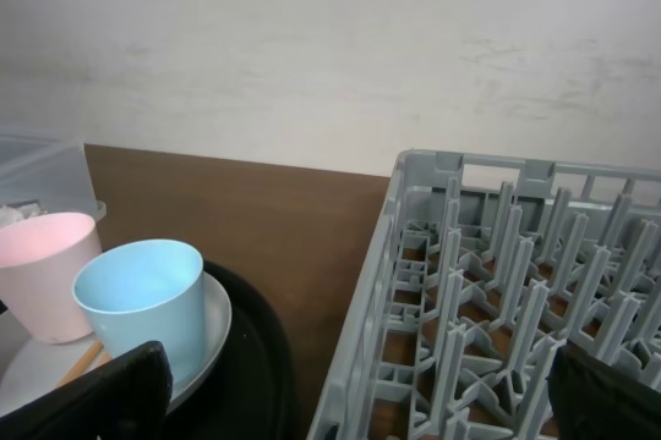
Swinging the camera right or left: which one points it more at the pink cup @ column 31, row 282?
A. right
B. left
B
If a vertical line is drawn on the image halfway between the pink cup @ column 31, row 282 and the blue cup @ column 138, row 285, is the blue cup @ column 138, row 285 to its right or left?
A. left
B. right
B
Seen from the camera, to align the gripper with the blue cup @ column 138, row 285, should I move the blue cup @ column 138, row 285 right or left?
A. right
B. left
A
